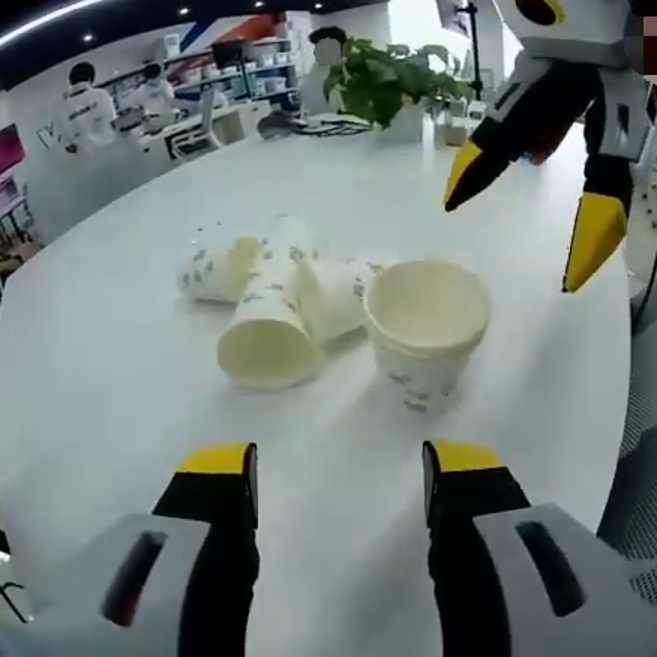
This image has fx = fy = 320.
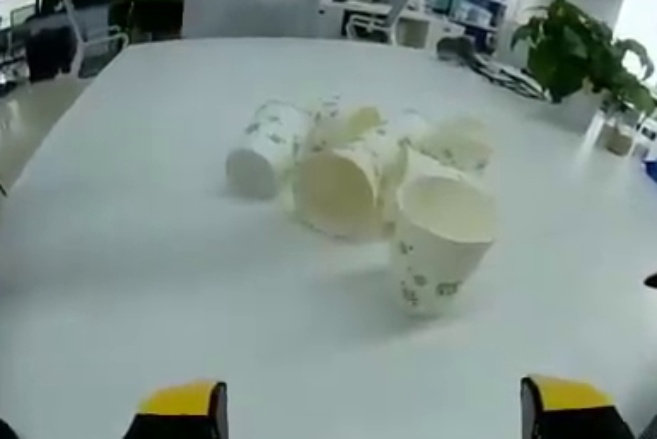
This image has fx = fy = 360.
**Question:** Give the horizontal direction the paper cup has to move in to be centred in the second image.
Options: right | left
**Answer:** left

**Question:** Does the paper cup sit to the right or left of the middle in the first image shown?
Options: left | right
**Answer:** left

